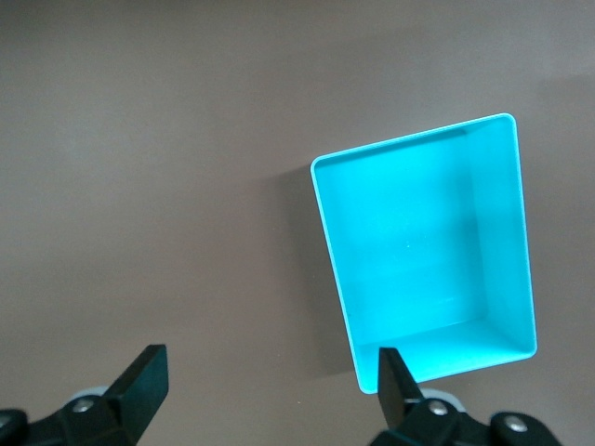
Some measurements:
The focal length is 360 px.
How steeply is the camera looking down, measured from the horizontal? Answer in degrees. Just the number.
78

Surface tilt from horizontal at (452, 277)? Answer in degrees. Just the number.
1

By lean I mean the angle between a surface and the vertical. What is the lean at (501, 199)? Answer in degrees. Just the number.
4

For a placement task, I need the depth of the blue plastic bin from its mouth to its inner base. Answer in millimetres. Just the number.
98

